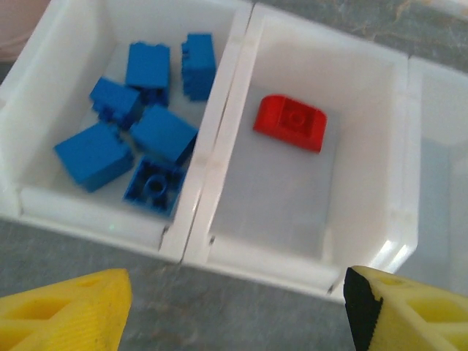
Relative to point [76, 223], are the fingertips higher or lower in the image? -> lower
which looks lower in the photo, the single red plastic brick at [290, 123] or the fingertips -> the fingertips
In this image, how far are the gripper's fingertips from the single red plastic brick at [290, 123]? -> 175 millimetres
